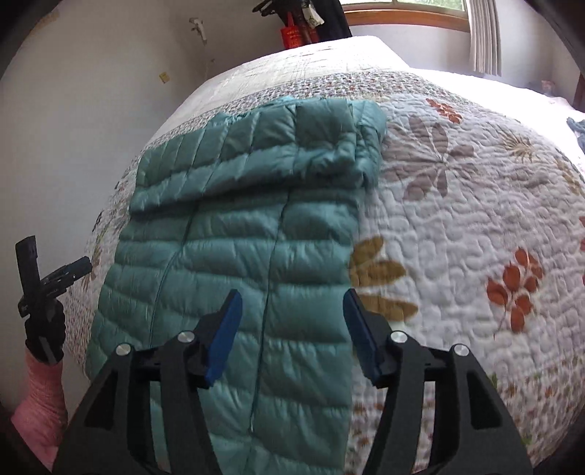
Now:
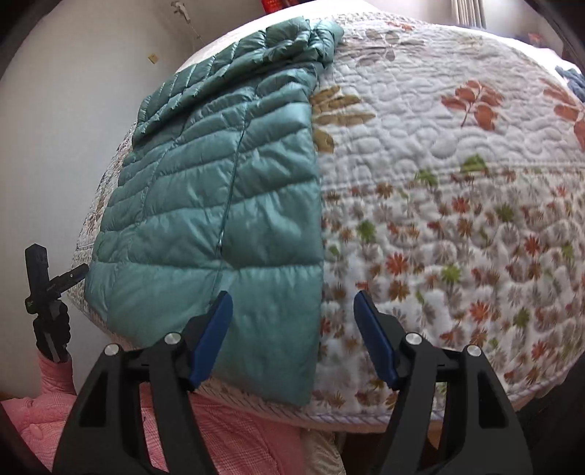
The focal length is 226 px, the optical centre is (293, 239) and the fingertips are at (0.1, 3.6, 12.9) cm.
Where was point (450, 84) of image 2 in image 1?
[500, 253]
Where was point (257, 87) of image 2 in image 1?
[283, 217]
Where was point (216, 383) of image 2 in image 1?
out of view
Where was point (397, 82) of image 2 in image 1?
[448, 243]
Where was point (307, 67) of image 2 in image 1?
[349, 203]
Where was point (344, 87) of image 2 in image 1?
[388, 242]
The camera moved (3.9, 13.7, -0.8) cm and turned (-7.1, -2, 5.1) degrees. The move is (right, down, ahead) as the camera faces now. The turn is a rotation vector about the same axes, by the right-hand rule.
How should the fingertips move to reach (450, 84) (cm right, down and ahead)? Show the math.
Same point in image 1: (500, 253)
Lens distortion: too large to triangulate
Estimated depth ≈ 14.5 cm
Right of the camera ≈ 16.0 cm
Down from the camera ≈ -15.9 cm
Offset = (right, down, depth) − fingertips = (16.0, -15.9, 14.5) − (0.1, 3.6, 12.9) = (15.9, -19.5, 1.6) cm
Between the fingers? no
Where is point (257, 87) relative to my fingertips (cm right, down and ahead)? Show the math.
Same point in image 1: (283, 217)
Lens distortion: too large to triangulate
Estimated depth ≈ 22.3 cm
Right of the camera ≈ -4.4 cm
Down from the camera ≈ -18.2 cm
Offset = (right, down, depth) − fingertips = (-4.4, -18.2, 22.3) − (0.1, 3.6, 12.9) = (-4.5, -21.8, 9.4) cm
Between the fingers? no
